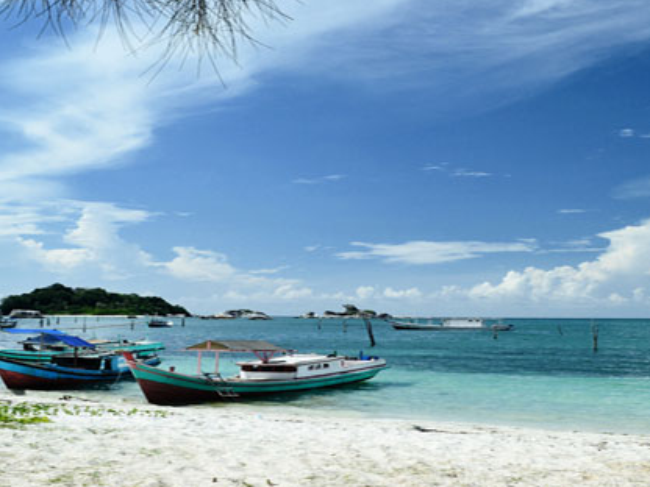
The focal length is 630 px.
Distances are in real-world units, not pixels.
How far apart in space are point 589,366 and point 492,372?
12.1 meters

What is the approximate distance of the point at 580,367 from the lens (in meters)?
49.0

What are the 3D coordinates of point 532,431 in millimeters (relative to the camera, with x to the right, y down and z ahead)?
(5353, 4962, 17360)

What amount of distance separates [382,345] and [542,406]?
1955 inches

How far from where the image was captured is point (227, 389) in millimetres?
22726

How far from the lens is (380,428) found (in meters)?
15.2

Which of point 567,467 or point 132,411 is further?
point 132,411

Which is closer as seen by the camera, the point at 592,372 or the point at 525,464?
the point at 525,464

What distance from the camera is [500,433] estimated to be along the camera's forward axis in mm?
16532

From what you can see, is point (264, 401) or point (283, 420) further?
point (264, 401)

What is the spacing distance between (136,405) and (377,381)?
15066mm

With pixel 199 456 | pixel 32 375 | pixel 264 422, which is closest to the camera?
pixel 199 456

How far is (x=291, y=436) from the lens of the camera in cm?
1177

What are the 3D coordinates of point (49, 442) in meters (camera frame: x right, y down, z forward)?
(-4.10, 2.97, 8.92)

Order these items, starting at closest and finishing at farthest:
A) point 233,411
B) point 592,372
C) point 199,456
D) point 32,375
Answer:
point 199,456, point 233,411, point 32,375, point 592,372

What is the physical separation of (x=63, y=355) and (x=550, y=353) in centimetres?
5162

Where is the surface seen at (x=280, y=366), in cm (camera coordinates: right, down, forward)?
(-181, 480, 2451)

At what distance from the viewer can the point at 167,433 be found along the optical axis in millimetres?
10874

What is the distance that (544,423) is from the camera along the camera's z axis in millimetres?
21610

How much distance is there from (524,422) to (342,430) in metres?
10.4

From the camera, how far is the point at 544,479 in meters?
8.42

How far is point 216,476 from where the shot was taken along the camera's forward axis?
7.47 metres

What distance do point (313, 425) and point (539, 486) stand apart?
7.25m
